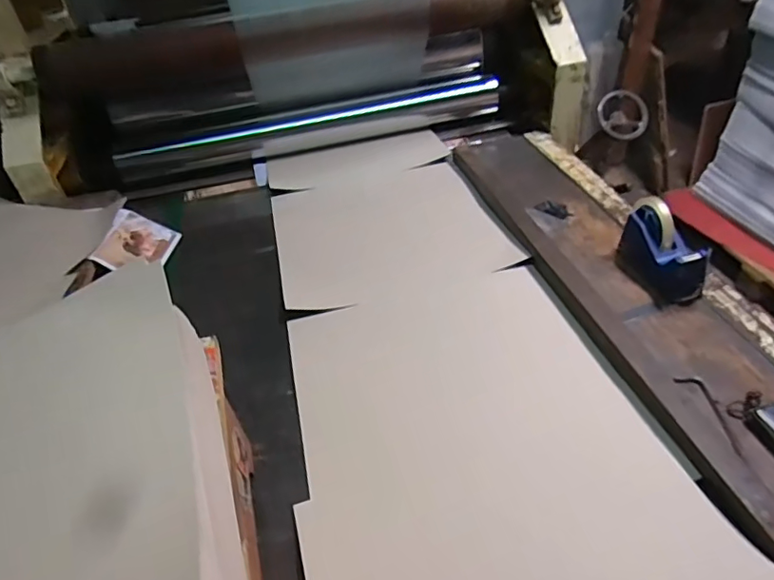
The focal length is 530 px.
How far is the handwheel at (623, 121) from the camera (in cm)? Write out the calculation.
Opposite edges: (596, 114), (649, 114)
True span ≈ 12.4 cm
Apparent span = 649 - 596 = 53 px
Depth = focal length * true span / apparent span = 530 * 12.4 / 53 = 124.0 cm
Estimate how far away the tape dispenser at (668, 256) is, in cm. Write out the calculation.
Opposite edges: (626, 218), (700, 297)
True span ≈ 17.7 cm
Apparent span = sqrt((700 - 626)^2 + (297 - 218)^2) = 108 px
Depth = focal length * true span / apparent span = 530 * 17.7 / 108 = 86.9 cm
